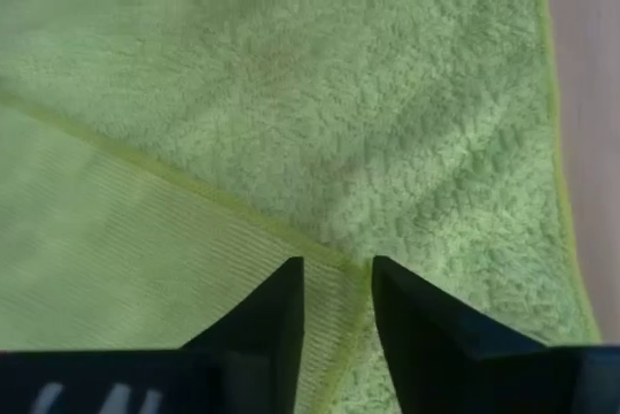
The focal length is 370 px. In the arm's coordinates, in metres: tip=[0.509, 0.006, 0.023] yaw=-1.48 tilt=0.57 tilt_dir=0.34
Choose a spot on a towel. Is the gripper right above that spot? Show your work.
Towel: pixel (358, 113)
Where the gripper would land: (346, 273)
Offset right in the picture ≈ 0.005 m
Offset up in the picture ≈ 0.058 m
Picture right, in the arm's axes = (cos(yaw), sin(yaw)) = (cos(-1.48), sin(-1.48)) = (0.091, -0.996)
Picture up, in the arm's axes = (-sin(yaw), cos(yaw)) = (0.996, 0.091)
Move = offset right × picture right + offset up × picture up = 0.005 × (0.091, -0.996) + 0.058 × (0.996, 0.091) = (0.058, 0.000) m
Goal = tip + move = (0.509, 0.006) + (0.058, 0.000) = (0.567, 0.006) m
Distance to move = √(0.058² + 0.000²) = 0.058 m
Lined up (within 0.02 m)? 0.058 ≥ 0.02, so no
